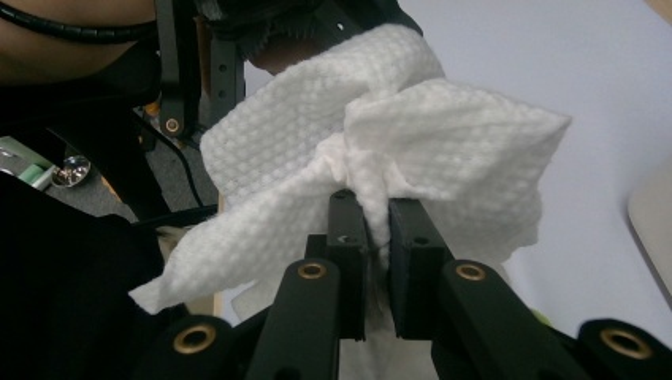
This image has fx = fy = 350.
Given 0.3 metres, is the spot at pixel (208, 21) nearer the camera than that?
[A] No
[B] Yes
B

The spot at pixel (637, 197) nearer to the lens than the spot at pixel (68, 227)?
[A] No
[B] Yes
B

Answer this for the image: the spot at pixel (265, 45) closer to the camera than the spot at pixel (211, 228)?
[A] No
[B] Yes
A

